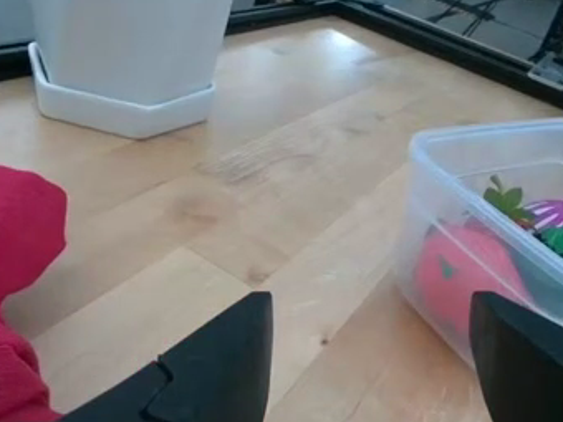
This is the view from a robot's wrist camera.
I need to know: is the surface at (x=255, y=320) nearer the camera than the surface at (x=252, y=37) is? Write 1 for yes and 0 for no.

1

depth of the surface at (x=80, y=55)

34.4 cm

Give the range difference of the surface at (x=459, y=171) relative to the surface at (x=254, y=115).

-16.3 cm

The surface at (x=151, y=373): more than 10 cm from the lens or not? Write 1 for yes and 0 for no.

0

